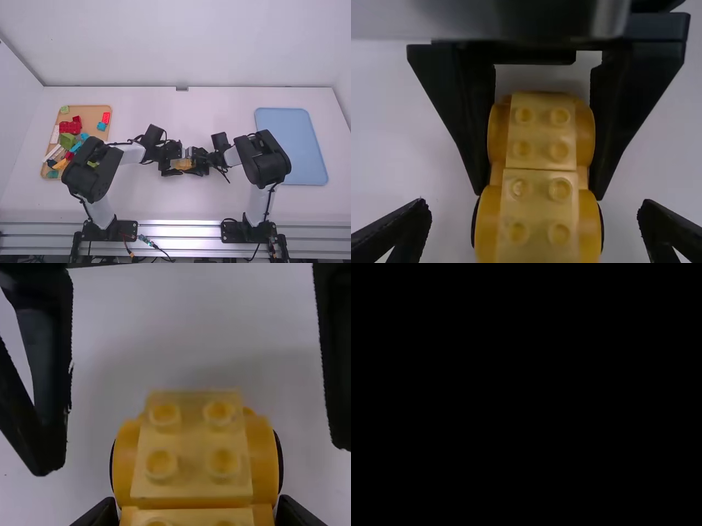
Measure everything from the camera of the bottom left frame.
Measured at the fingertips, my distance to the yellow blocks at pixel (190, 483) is 3.3 cm.
